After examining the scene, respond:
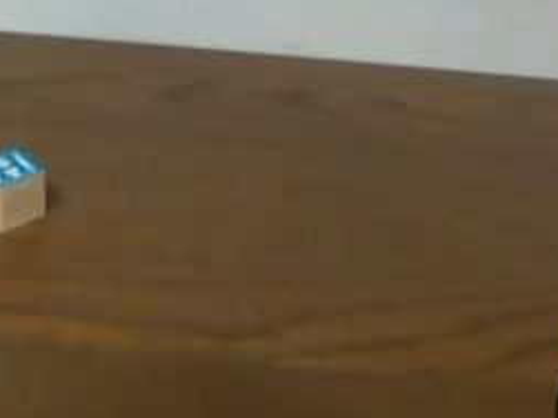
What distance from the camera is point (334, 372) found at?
0.336 meters

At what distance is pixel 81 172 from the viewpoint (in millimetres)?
428

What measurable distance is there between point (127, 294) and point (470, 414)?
0.163 m

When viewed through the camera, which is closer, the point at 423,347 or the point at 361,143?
the point at 423,347

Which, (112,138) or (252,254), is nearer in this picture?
(252,254)

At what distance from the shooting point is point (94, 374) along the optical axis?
0.309 m

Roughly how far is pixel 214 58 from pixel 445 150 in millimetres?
200

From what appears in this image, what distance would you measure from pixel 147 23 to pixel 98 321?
0.329 metres

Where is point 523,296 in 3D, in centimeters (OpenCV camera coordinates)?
(12.7, 4.5, 40.5)

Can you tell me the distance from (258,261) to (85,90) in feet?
0.701

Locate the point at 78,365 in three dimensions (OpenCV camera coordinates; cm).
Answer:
(-8.7, 6.8, 31.0)

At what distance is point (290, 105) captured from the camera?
1.785ft

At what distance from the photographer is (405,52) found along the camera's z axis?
0.629 m

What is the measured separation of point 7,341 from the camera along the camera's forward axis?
0.314 metres

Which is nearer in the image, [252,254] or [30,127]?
[252,254]

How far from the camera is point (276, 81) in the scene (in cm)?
57.7

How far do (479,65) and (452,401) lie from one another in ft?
1.268

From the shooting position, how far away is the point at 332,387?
32.9 cm

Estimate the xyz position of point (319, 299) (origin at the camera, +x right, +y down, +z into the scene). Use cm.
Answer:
(1.8, 4.4, 37.4)

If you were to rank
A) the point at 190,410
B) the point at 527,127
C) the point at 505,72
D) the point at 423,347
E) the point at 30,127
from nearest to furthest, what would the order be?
the point at 190,410 < the point at 423,347 < the point at 30,127 < the point at 527,127 < the point at 505,72

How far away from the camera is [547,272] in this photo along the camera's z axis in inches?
16.74

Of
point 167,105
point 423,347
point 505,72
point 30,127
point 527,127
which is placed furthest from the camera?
point 505,72

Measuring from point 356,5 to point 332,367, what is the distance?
1.176 feet
